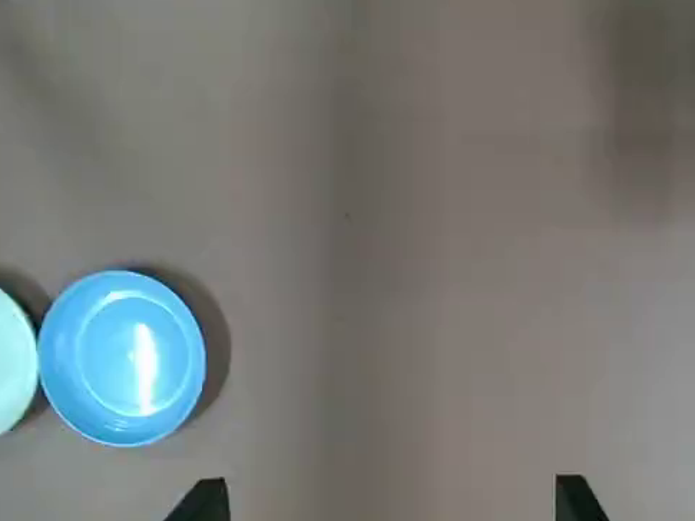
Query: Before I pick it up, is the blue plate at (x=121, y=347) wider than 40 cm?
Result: No
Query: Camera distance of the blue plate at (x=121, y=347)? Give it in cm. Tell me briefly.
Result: I'd say 64.4 cm.
